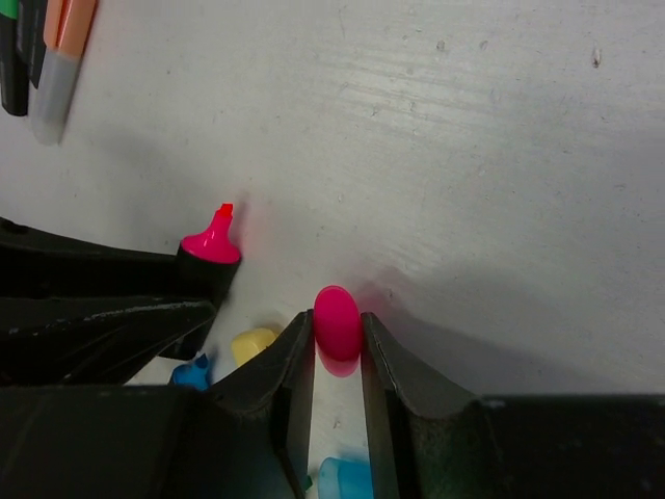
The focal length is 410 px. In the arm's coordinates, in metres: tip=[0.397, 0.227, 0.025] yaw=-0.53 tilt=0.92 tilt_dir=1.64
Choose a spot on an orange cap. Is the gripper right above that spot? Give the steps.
Orange cap: pixel (70, 41)
Going straight down, the gripper lands at: (336, 304)
Offset right in the picture ≈ -0.201 m
Offset up in the picture ≈ 0.131 m
Picture right, in the arm's axes = (cos(yaw), sin(yaw)) = (cos(-0.53), sin(-0.53)) = (0.863, -0.506)
Picture up, in the arm's axes = (-sin(yaw), cos(yaw)) = (0.506, 0.863)
Move = offset right × picture right + offset up × picture up = -0.201 × (0.863, -0.506) + 0.131 × (0.506, 0.863) = (-0.107, 0.215) m
Target = tip + move = (0.397, 0.227) + (-0.107, 0.215) = (0.290, 0.442) m
Length of the move = √((-0.107)² + 0.215²) = 0.240 m
Lined up (within 0.02 m)? 0.240 ≥ 0.02, so no
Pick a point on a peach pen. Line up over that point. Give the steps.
Peach pen: pixel (56, 103)
Going straight down, the gripper lands at: (336, 304)
Offset right in the picture ≈ -0.237 m
Offset up in the picture ≈ 0.100 m
Picture right, in the arm's axes = (cos(yaw), sin(yaw)) = (cos(-0.53), sin(-0.53)) = (0.863, -0.506)
Picture up, in the arm's axes = (-sin(yaw), cos(yaw)) = (0.506, 0.863)
Move = offset right × picture right + offset up × picture up = -0.237 × (0.863, -0.506) + 0.100 × (0.506, 0.863) = (-0.154, 0.206) m
Target = tip + move = (0.397, 0.227) + (-0.154, 0.206) = (0.243, 0.433) m
Length of the move = √((-0.154)² + 0.206²) = 0.257 m
Lined up to begin with (within 0.02 m)? 0.257 ≥ 0.02, so no
